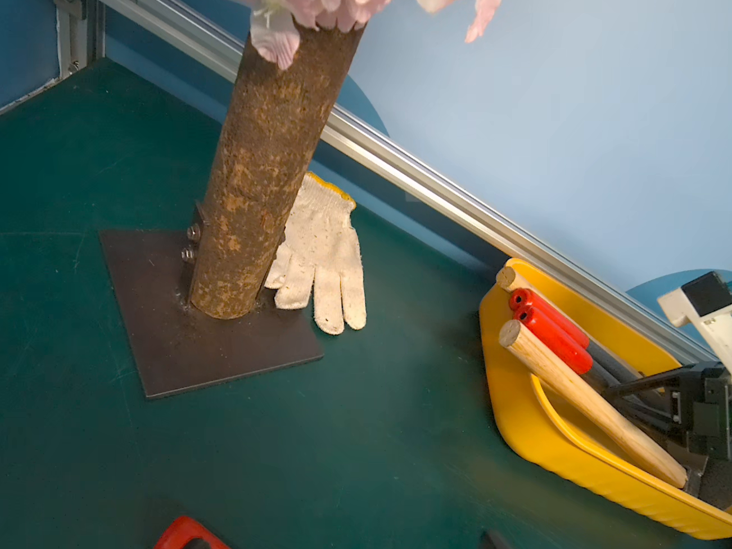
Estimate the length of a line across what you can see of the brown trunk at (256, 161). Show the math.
True span ≈ 4.9 cm
Opposite edges: (217, 147), (302, 179)
Span in pixels = √((302 - 217)² + (179 - 147)²) = 91 px
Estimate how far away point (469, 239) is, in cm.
51.9
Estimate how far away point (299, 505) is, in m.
0.24
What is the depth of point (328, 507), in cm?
25.3
